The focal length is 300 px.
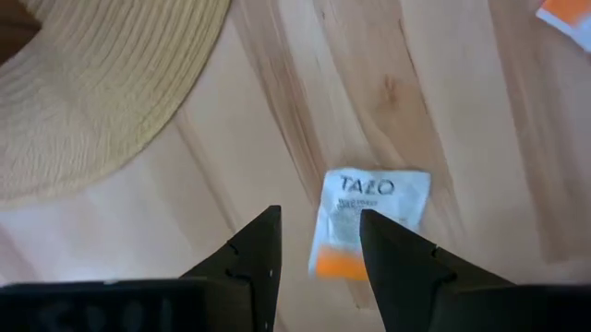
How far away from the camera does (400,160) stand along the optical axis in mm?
184

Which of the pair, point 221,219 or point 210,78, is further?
point 221,219

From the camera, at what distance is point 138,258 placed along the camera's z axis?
0.204 metres

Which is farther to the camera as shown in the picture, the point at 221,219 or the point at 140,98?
the point at 221,219

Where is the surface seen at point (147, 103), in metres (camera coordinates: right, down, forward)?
(-0.087, -0.038, 0.172)

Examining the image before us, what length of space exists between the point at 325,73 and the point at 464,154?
99 mm

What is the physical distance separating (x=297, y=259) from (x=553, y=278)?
18.1 cm

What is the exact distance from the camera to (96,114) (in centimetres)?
17.4

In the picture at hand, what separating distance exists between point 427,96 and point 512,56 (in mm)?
51

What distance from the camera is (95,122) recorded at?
0.576 ft

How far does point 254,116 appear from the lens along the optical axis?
0.578 feet

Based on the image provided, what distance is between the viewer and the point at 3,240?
20.0cm

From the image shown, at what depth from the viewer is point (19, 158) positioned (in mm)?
182

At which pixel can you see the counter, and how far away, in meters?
(463, 120), 0.177 meters

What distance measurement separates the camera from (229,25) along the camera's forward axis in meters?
0.162

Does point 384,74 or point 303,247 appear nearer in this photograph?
point 384,74

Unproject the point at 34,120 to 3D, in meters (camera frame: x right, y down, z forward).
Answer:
(-0.156, -0.029, 0.175)

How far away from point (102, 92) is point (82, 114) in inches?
0.73
